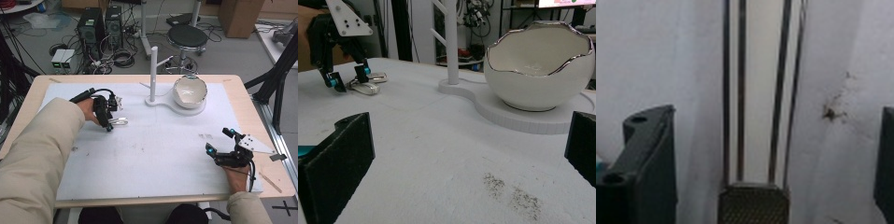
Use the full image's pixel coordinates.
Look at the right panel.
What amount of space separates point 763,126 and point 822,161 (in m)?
0.016

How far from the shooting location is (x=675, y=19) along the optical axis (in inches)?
4.08

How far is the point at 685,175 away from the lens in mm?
107

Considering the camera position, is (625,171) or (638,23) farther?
(638,23)

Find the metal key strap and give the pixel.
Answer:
(765,27)

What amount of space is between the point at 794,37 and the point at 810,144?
0.025m

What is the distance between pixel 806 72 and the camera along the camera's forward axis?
0.342 feet

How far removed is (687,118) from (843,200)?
42mm

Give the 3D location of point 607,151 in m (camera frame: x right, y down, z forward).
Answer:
(-0.033, 0.009, 0.107)

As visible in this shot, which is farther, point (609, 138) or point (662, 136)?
point (609, 138)

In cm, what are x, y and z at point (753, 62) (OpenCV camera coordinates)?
(0.2, -1.1, 10.3)

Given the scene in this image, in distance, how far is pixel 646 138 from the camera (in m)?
0.078

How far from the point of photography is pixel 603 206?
0.066 meters

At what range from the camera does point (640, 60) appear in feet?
0.343

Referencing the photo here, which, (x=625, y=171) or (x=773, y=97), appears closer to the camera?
(x=625, y=171)

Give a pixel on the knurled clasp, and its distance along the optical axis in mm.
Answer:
(751, 218), 99 mm

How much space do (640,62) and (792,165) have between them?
0.043 m

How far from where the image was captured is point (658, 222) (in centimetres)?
7.8

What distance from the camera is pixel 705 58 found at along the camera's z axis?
0.104 metres
